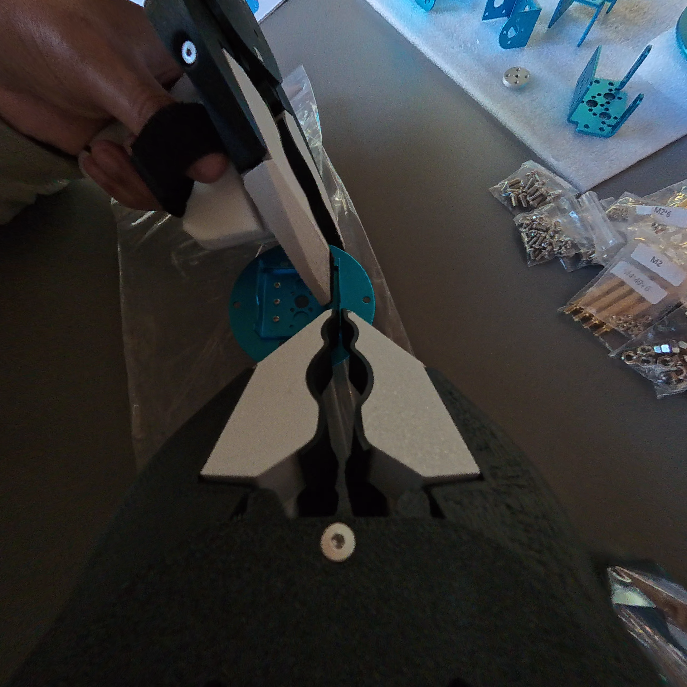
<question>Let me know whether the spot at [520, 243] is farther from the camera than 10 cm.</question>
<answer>yes</answer>
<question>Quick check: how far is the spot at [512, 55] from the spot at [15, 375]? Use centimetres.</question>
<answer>Somewhere around 44.5 cm.</answer>
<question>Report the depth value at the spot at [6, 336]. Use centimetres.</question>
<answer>19.7 cm.</answer>
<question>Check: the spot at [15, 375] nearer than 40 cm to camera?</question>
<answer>yes</answer>
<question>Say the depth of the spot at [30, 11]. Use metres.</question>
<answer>The camera is 0.108 m from the spot at [30, 11].</answer>
